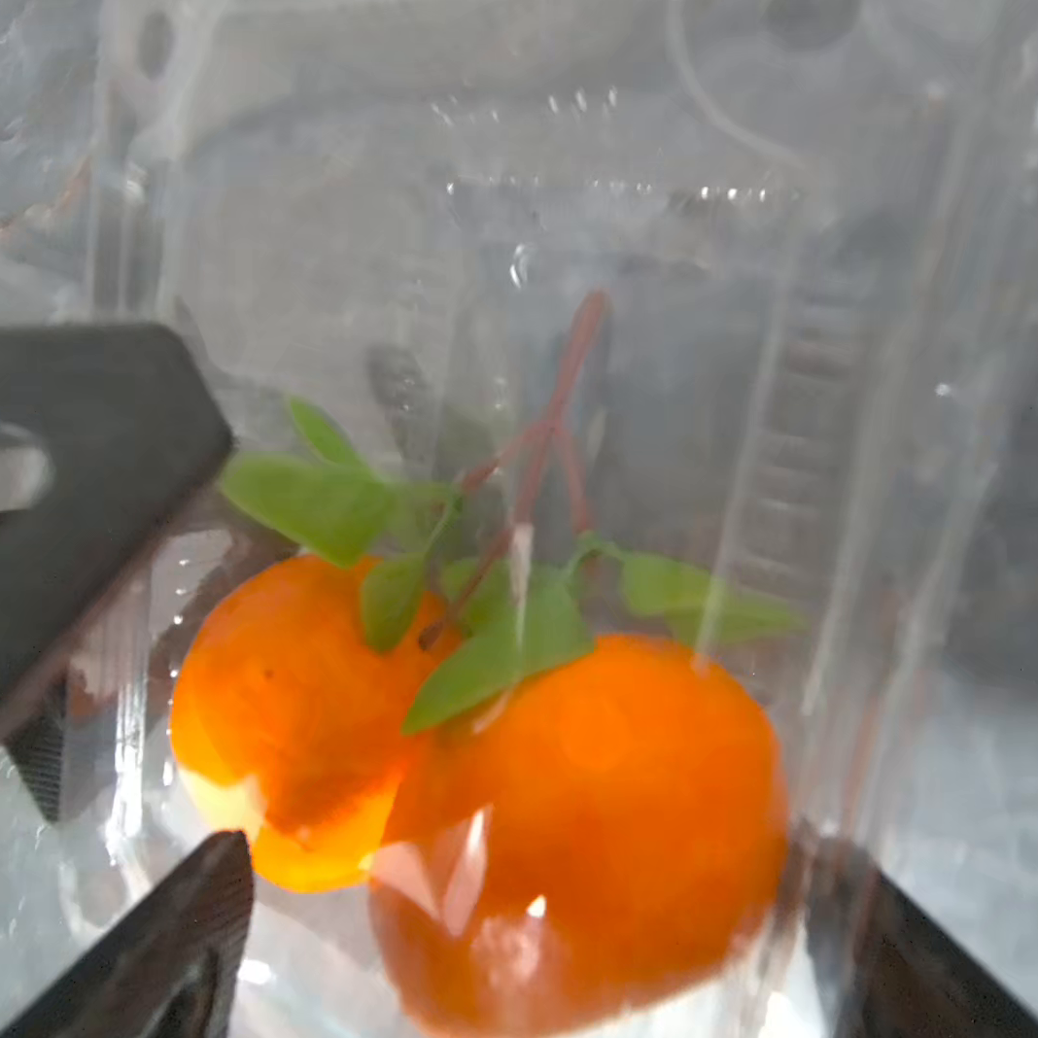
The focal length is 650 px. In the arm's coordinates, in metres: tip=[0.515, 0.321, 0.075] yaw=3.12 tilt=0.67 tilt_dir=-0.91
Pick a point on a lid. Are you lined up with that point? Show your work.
Lid: at (446, 110)
Where the gripper would land if lowered straight down: (540, 864)
Offset right in the picture ≈ -0.051 m
Offset up in the picture ≈ 0.144 m
Picture right, in the arm's axes = (cos(yaw), sin(yaw)) = (cos(3.12), sin(3.12)) = (-1.000, 0.022)
Picture up, in the arm's axes = (-sin(yaw), cos(yaw)) = (-0.022, -1.000)
Move = offset right × picture right + offset up × picture up = -0.051 × (-1.000, 0.022) + 0.144 × (-0.022, -1.000) = (0.048, -0.145) m
Goal = tip + move = (0.515, 0.321) + (0.048, -0.145) = (0.563, 0.176) m
Distance to move = √(0.048² + (-0.145)²) = 0.153 m
Lined up (within 0.02 m)? 0.153 ≥ 0.02, so no
